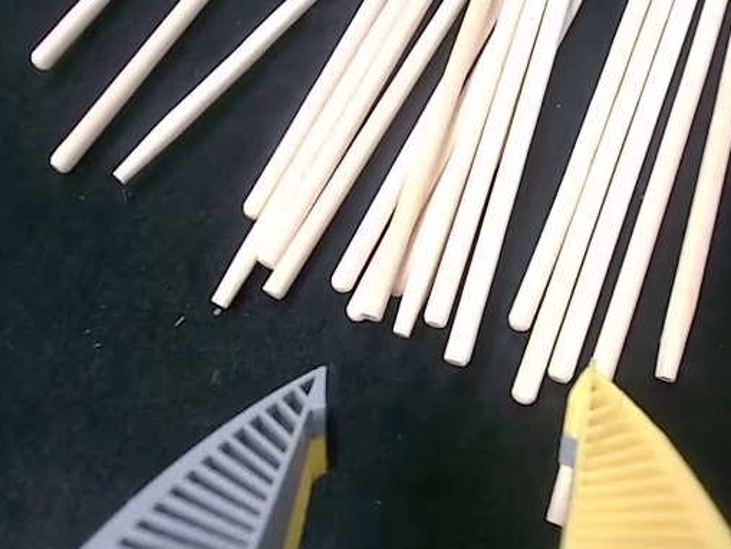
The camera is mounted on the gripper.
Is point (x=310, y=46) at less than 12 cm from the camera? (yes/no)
no

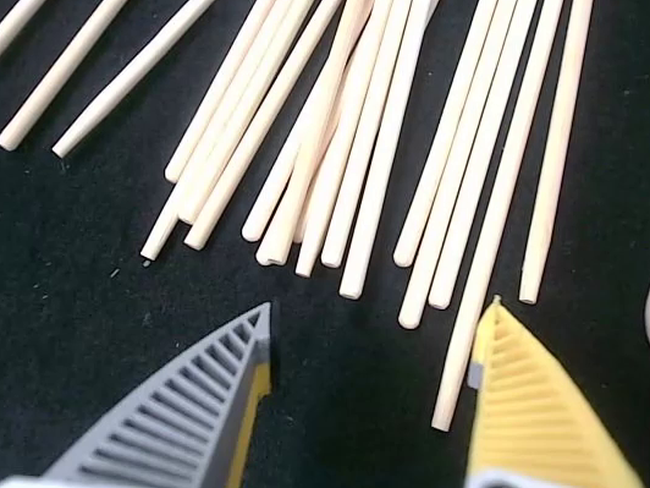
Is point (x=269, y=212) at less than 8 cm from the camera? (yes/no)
no

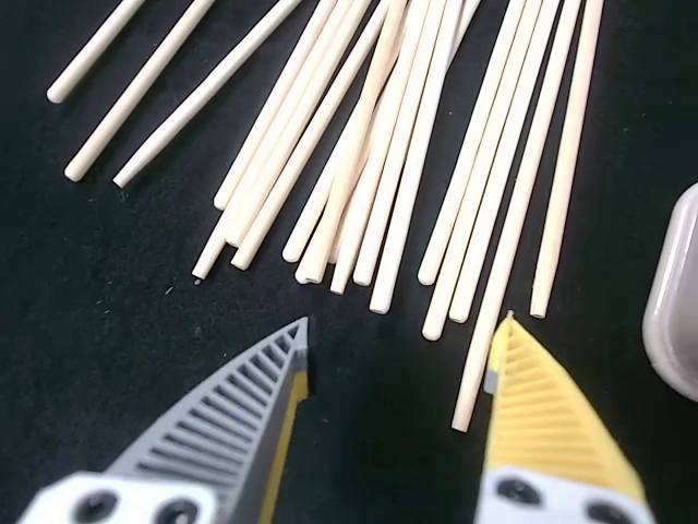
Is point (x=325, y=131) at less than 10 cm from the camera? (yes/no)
no

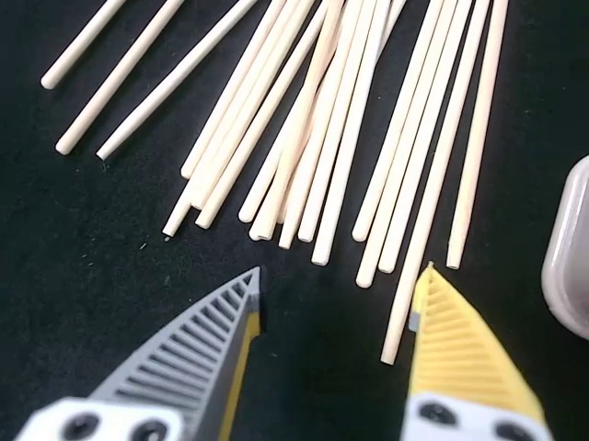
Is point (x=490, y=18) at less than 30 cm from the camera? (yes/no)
yes

